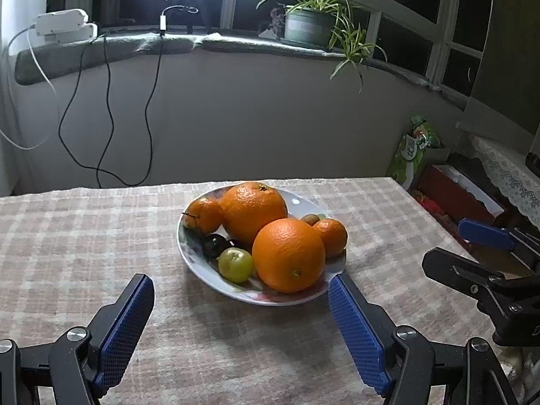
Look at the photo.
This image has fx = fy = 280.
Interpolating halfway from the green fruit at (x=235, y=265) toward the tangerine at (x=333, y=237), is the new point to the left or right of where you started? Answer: Right.
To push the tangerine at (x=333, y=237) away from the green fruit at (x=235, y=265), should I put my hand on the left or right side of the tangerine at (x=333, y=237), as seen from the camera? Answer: Left.
